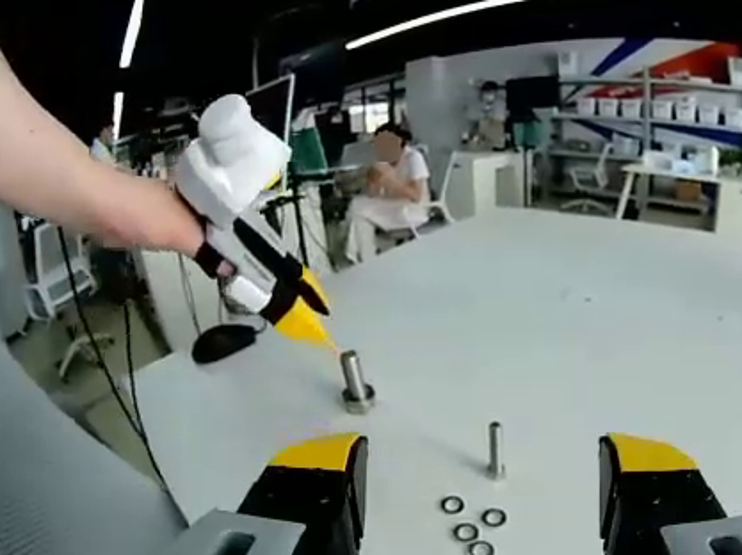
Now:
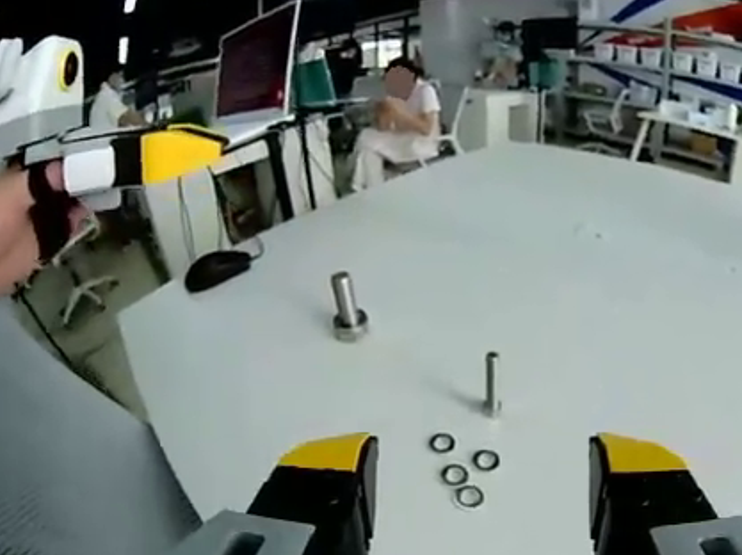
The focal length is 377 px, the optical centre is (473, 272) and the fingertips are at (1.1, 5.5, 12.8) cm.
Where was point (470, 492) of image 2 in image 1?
[481, 547]
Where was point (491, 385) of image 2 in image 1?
[495, 451]
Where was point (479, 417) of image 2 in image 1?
[485, 479]
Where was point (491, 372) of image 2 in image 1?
[495, 440]
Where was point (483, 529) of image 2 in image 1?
out of view
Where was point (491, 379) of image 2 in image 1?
[495, 446]
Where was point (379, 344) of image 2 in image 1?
[388, 415]
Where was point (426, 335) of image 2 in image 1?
[430, 406]
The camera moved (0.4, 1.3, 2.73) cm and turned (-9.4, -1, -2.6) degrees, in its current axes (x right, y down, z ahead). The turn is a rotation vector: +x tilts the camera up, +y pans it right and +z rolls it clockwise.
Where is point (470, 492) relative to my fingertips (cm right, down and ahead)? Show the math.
Same point in image 1: (481, 547)
Lens distortion: too large to triangulate
Depth ~ 22.0 cm
Right of the camera ~ -0.2 cm
Down from the camera ~ 14.7 cm
Offset = (right, down, depth) - fingertips = (-0.2, 14.7, 22.0) - (1.1, 5.5, 12.8) = (-1.3, 9.2, 9.2) cm
If I closed now, would that point be between the fingertips? no
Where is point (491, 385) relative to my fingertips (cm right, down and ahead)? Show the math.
Same point in image 1: (495, 451)
Lens distortion: too large to triangulate
Depth ~ 26.5 cm
Right of the camera ~ 1.3 cm
Down from the camera ~ 8.2 cm
Offset = (right, down, depth) - fingertips = (1.3, 8.2, 26.5) - (1.1, 5.5, 12.8) = (0.2, 2.7, 13.7) cm
If I closed now, would that point be between the fingertips? no
